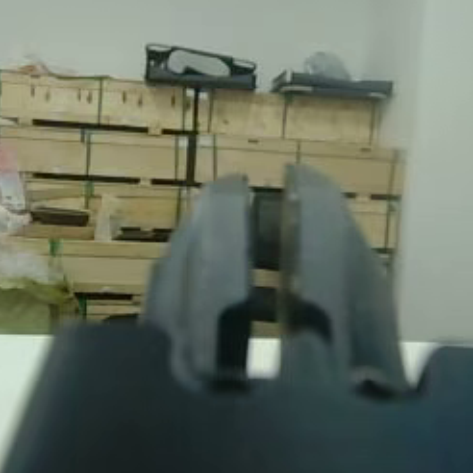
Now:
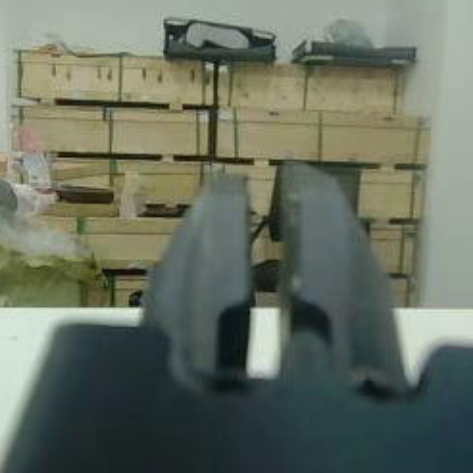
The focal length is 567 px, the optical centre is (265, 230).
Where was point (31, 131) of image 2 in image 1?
[7, 151]
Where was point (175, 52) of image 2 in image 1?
[157, 78]
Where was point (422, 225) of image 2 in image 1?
[396, 256]
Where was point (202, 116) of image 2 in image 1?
[182, 141]
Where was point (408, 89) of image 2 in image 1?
[384, 121]
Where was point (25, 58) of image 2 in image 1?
[4, 78]
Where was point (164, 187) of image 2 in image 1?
[140, 211]
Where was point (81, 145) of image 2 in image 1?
[58, 166]
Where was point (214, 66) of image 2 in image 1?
[195, 92]
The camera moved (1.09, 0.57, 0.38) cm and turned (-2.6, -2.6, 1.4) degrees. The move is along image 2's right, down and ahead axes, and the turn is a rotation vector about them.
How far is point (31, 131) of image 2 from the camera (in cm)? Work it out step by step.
Same point in image 1: (7, 151)
Lens distortion: small
With the camera's turn undone = (7, 151) rotated by (2.6, 2.6, -1.4) degrees = (34, 132)
Parallax in x = 34 − 31 = 3 px, too small to triangulate
Depth ≈ 246.4 cm
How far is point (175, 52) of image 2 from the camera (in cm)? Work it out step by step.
Same point in image 1: (157, 78)
Lens distortion: small
With the camera's turn undone = (157, 78) rotated by (2.6, 2.6, -1.4) degrees = (178, 54)
Parallax in x = 178 − 175 = 3 px, too small to triangulate
Depth ≈ 247.9 cm
